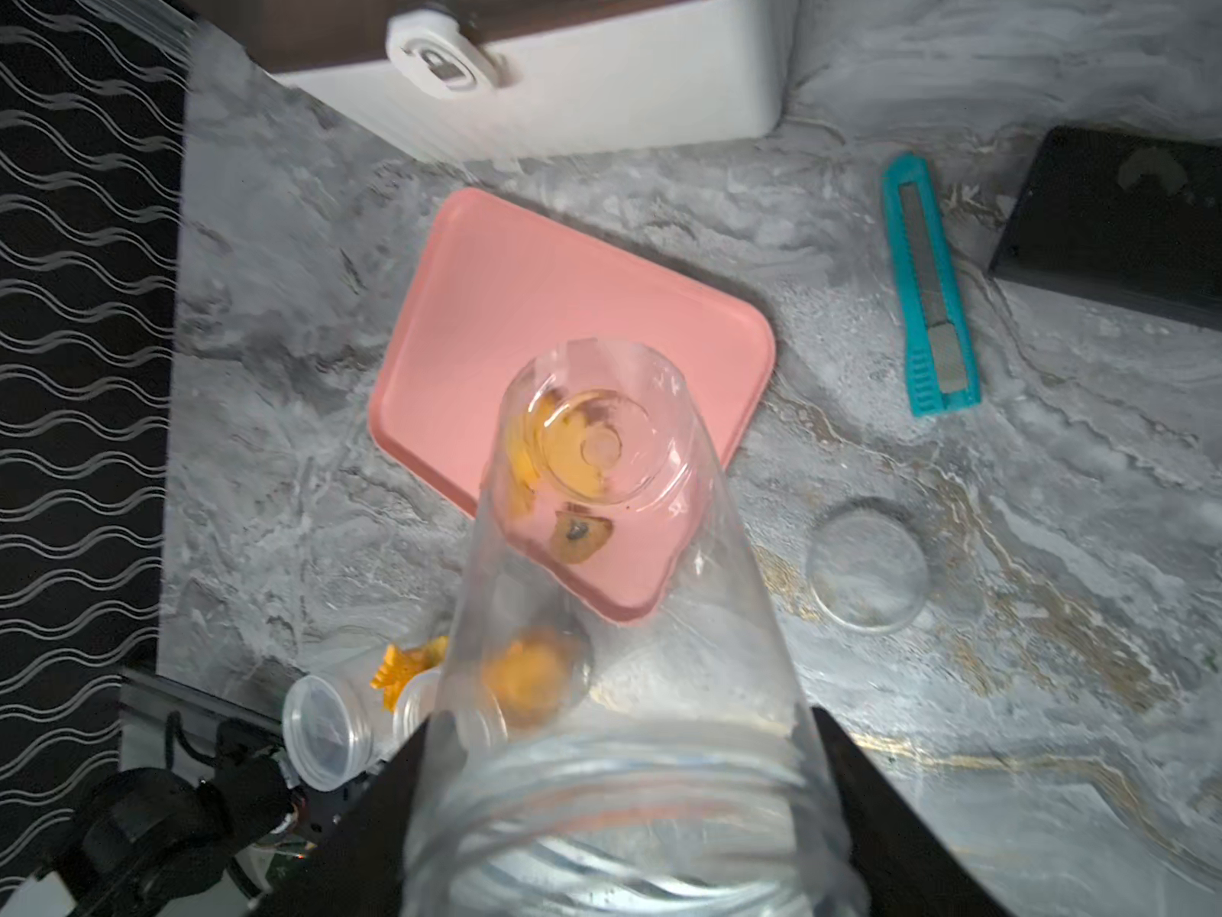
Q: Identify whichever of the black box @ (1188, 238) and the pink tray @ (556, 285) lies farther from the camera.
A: The pink tray
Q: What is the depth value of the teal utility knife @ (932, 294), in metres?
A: 0.290 metres
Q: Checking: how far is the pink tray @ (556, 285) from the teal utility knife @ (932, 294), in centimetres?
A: 25.3 centimetres
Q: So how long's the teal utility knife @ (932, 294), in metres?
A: 0.143 metres
